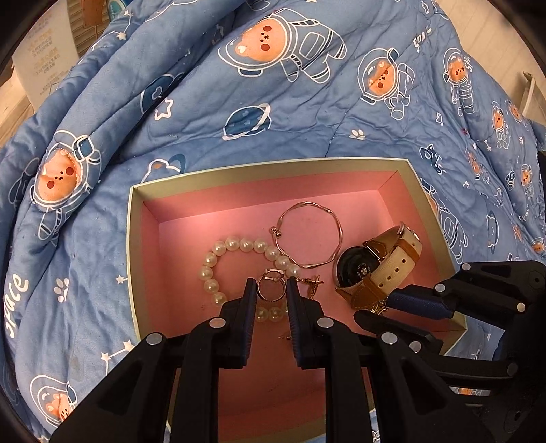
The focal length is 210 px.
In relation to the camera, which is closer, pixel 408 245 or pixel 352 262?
pixel 408 245

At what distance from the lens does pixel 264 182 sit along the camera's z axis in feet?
0.420

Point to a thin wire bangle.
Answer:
(309,235)

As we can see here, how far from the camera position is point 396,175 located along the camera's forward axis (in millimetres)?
153

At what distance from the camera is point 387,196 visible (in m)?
0.170

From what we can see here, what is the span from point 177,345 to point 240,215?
0.099 meters

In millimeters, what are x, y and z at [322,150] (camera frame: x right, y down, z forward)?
(48, -76, 187)

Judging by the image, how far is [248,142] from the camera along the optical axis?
0.174 metres

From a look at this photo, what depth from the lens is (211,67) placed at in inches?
5.06

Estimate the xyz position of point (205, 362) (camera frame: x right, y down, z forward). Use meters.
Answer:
(-0.022, 0.043, 0.056)

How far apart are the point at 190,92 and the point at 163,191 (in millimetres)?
98

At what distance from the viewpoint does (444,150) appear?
0.765 ft

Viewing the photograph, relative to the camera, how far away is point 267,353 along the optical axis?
117 mm

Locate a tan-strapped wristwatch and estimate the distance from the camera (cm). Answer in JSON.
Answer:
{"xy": [379, 269], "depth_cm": 9.8}

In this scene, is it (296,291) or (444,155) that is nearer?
(296,291)

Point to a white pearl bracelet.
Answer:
[218, 259]

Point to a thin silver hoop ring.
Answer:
[270, 289]

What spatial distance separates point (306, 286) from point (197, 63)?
206mm

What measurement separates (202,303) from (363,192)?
160 mm

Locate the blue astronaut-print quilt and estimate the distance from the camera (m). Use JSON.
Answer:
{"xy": [212, 112], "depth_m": 0.158}

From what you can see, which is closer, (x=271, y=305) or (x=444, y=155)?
(x=271, y=305)

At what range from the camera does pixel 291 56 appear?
0.131m

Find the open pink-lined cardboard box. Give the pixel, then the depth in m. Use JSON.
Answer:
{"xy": [135, 259], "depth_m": 0.086}
